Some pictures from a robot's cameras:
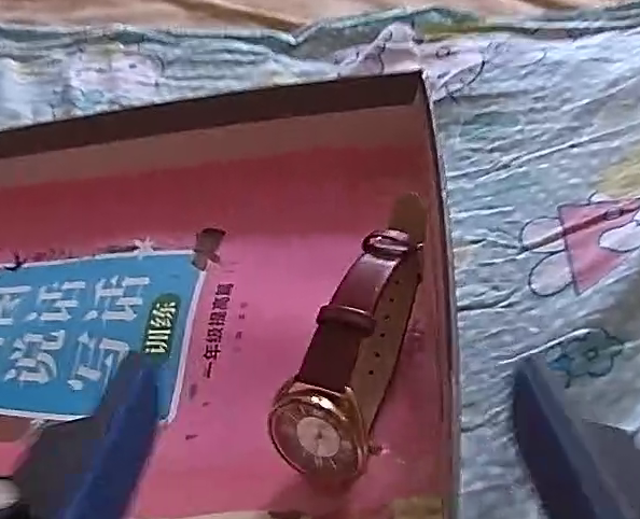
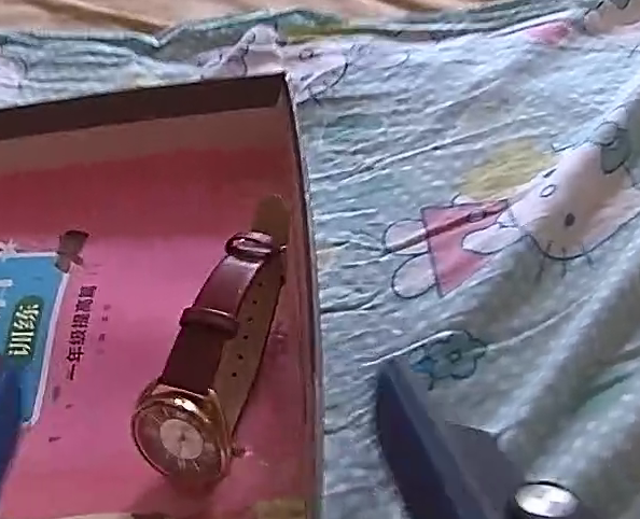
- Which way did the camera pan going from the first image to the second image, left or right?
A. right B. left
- A
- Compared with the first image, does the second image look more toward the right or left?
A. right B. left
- A
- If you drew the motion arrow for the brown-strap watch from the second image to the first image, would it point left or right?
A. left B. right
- B
